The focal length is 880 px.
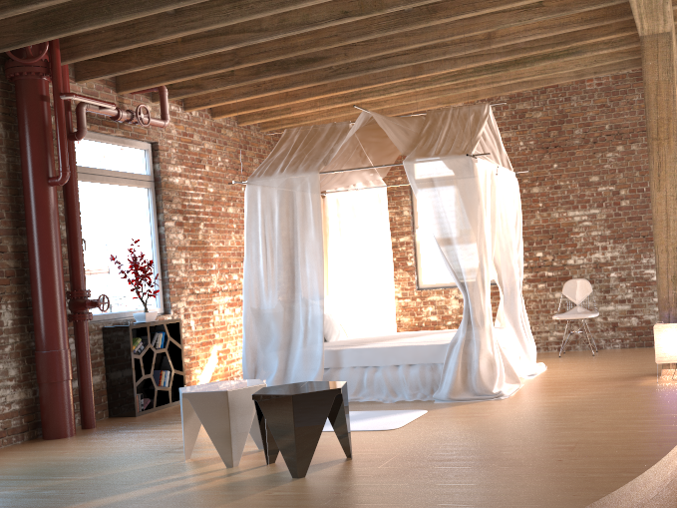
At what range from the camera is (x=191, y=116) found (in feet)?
33.2

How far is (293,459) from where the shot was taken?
511 centimetres

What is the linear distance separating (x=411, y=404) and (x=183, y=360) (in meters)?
2.67

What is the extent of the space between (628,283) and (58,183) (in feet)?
21.5

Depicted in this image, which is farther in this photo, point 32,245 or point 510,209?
point 510,209

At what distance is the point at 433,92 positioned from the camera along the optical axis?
35.0 feet

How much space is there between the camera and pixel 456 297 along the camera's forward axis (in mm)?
11228

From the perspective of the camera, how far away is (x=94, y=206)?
8595 mm

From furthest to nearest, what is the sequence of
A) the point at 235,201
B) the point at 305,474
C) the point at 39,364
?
the point at 235,201 → the point at 39,364 → the point at 305,474

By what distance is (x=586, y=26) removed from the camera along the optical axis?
8.26 meters

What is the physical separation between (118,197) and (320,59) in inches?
94.5

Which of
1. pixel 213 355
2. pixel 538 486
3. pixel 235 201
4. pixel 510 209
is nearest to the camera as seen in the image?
pixel 538 486

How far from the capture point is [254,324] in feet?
27.2

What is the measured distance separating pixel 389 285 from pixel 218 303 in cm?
201

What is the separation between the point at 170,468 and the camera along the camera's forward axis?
5742 mm

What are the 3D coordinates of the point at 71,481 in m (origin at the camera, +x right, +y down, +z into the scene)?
(-1.65, 1.42, 5.63)

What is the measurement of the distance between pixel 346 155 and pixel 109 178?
236 cm

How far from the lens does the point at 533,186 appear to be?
10838mm

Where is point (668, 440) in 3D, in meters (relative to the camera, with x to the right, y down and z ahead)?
(2.01, 1.13, 5.14)

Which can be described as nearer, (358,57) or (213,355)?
(358,57)

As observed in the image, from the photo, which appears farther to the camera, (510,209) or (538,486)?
(510,209)

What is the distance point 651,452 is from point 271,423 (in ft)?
7.27

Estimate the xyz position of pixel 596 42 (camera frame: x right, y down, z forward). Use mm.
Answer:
(2773, -2283, 9341)
